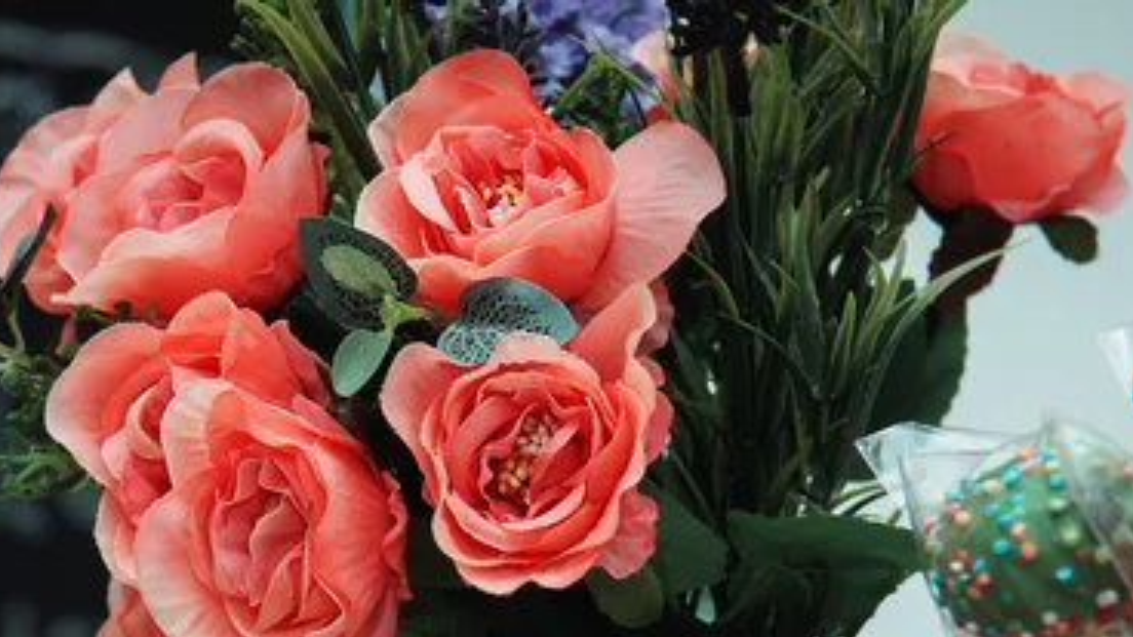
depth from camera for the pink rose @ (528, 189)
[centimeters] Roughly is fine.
65

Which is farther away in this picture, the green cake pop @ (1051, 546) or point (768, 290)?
point (768, 290)

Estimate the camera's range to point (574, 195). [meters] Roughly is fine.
0.65

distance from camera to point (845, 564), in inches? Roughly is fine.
27

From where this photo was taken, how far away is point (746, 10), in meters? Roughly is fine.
0.65

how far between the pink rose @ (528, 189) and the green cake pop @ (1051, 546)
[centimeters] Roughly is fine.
13

